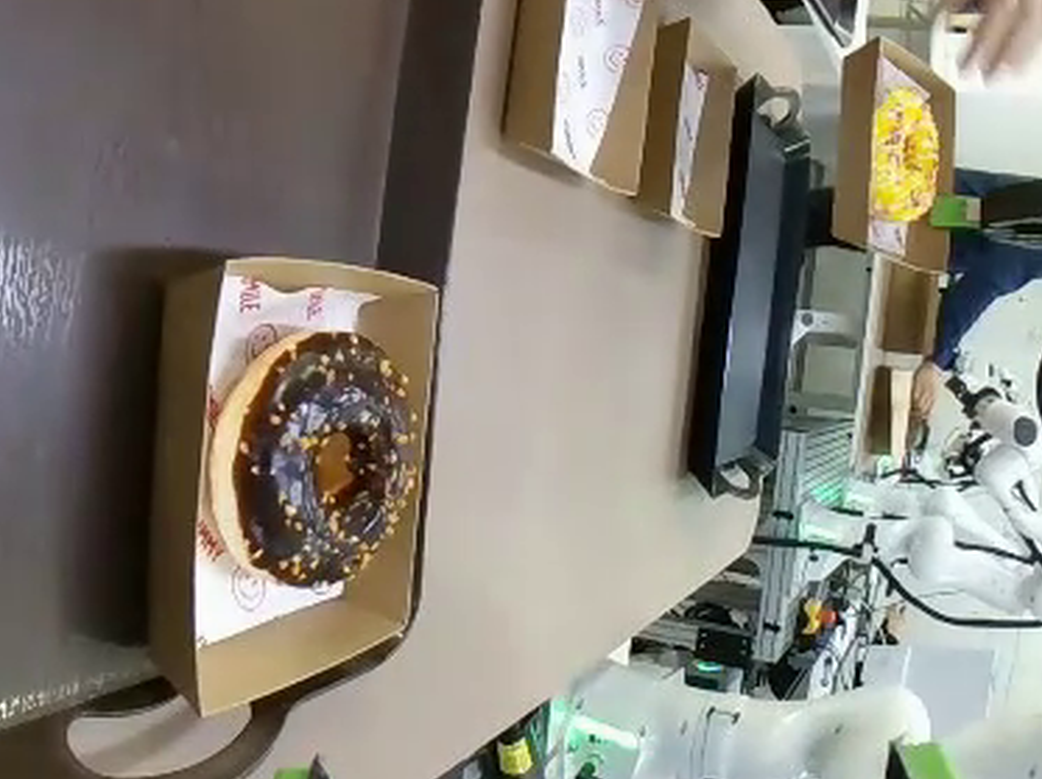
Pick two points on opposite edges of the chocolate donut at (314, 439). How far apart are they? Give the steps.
Actual size ~ 8.7 cm
Opposite edges: (314, 333), (314, 584)
Size in pixels = 584 - 333 = 251 px
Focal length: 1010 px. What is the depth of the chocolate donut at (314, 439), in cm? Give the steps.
Distance = focal length * actual size / size in pixels = 1010 * 8.7 / 251 = 35.0 cm
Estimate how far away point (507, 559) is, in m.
0.570
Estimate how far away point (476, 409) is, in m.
0.513
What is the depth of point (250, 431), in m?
0.311
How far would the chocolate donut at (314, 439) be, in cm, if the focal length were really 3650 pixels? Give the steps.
Distance = focal length * actual size / size in pixels = 3650 * 8.7 / 251 = 126.5 cm
